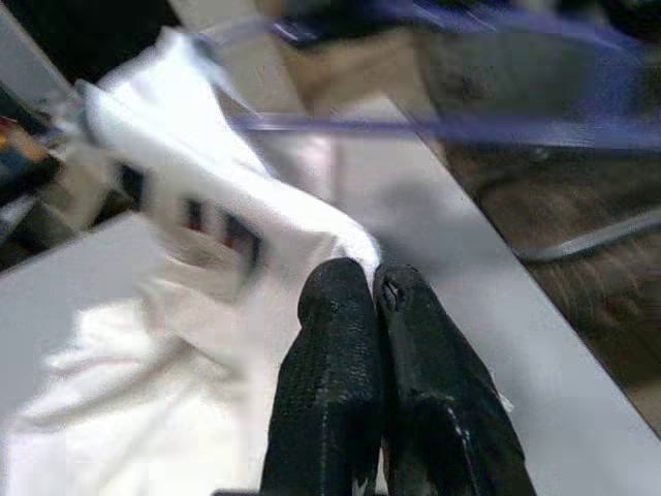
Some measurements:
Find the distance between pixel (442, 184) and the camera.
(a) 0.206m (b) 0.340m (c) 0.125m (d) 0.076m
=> b
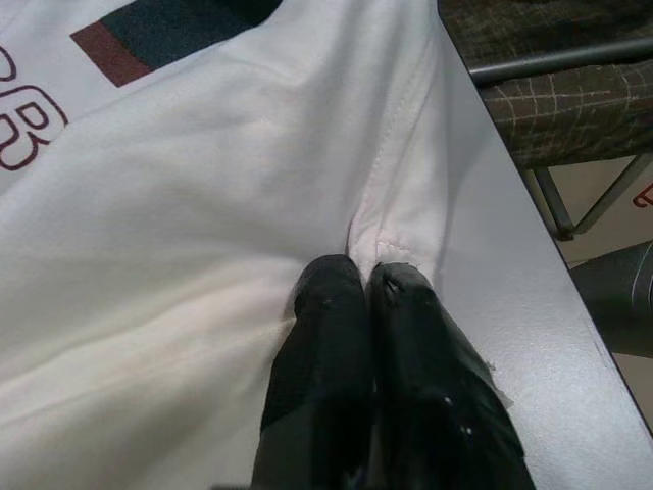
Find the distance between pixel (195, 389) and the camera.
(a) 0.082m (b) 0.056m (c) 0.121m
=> a
